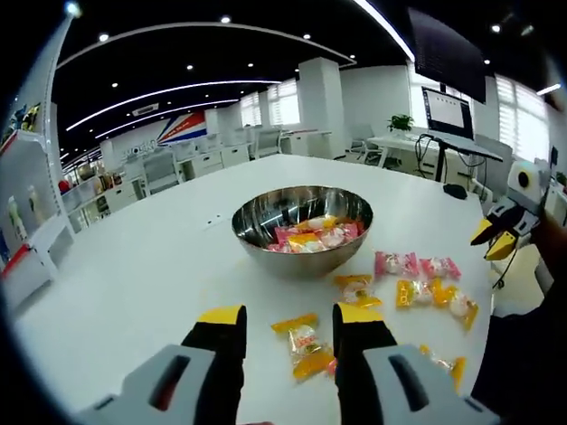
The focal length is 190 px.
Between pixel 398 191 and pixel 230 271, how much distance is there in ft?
1.729

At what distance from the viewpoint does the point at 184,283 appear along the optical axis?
0.899 feet

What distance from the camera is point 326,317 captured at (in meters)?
0.202

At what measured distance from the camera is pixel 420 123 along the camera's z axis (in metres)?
3.246

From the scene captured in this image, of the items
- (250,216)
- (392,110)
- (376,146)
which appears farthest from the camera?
(392,110)

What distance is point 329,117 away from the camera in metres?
3.734

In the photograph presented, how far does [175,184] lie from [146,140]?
639.0 centimetres

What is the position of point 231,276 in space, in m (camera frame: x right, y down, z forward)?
(-0.083, 0.102, 0.287)

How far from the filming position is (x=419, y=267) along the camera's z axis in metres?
0.230

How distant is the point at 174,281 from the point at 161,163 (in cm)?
202.8

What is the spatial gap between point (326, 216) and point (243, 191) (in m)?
0.402

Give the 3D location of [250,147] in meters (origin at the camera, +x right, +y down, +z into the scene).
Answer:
(-0.493, -0.944, 2.656)

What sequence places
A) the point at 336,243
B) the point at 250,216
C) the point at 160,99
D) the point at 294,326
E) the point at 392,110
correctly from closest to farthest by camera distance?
the point at 294,326, the point at 336,243, the point at 250,216, the point at 392,110, the point at 160,99

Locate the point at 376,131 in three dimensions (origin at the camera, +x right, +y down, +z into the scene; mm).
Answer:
(2333, -2057, 4103)

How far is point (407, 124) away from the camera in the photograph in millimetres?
2116

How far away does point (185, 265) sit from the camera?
0.317 metres

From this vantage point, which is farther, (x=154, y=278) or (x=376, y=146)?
(x=376, y=146)

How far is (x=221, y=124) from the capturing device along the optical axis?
646.5 cm

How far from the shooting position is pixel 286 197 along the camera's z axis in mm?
345

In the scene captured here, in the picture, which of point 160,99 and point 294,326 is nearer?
point 294,326

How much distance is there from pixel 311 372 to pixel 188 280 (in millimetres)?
239

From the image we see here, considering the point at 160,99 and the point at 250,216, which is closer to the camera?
the point at 250,216

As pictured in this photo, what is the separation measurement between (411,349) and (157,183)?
93.13 inches
